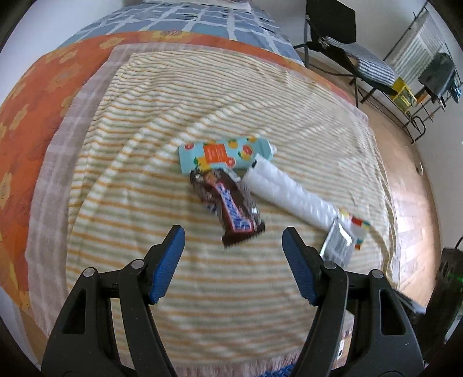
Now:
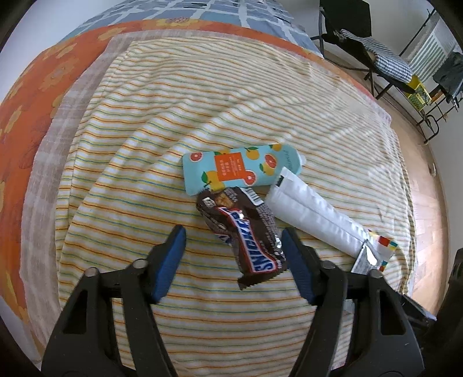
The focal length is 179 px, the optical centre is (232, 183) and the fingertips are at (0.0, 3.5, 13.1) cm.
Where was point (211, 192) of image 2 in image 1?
[201, 172]
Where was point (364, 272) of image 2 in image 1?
[338, 247]
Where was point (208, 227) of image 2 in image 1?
[199, 198]
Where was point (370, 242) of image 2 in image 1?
[341, 220]
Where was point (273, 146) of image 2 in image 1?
[249, 139]
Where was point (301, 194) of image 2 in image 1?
[272, 174]
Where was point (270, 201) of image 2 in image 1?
[246, 179]
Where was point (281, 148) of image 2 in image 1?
[255, 141]
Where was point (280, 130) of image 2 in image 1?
[257, 128]
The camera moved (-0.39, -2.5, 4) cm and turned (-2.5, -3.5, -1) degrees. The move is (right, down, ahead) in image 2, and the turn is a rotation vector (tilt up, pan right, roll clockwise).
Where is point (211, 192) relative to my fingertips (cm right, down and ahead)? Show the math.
Same point in image 1: (201, 172)
Lens distortion: small
With the camera's turn undone = (201, 172) rotated by (2.5, 3.5, 1) degrees = (212, 164)
Disparity in y = 164 - 192 = -28 px
Pixels from centre = 164 - 183 = -19 px
Depth = (focal length * move down - pixels from centre * move ahead) / disparity = (179 * (-2.5) - (-19) * 4) / (-28) = (-447.5 - (-76)) / (-28) = -371.5 / (-28) = 13.3 cm
Right of the camera = (x - centre x) * depth / focal length = (211 - 232) * 13.3 / 179 = -1.6 cm
Down from the camera = (y - centre y) * depth / focal length = (192 - 183) * 13.3 / 179 = 0.7 cm
From the fingertips = (right, down, depth) - fingertips = (-1.6, 0.7, 13.3) - (0.0, 3.5, 13.1) = (-1.6, -2.8, 0.2) cm
If I closed now, would that point be between the fingertips? no
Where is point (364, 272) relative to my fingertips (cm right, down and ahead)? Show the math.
Same point in image 1: (338, 247)
Lens distortion: too large to triangulate
Depth by eye ~ 13.9 cm
Right of the camera ~ 14.7 cm
Down from the camera ~ 9.9 cm
From the fingertips = (right, down, depth) - fingertips = (14.7, 9.9, 13.9) - (0.0, 3.5, 13.1) = (14.7, 6.4, 0.8) cm
If I closed now, would that point be between the fingertips? no
